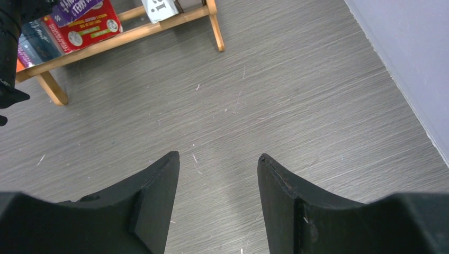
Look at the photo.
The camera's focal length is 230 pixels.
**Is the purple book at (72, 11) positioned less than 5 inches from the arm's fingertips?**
No.

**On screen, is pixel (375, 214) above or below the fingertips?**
Below.

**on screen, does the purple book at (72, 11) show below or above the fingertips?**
Above.

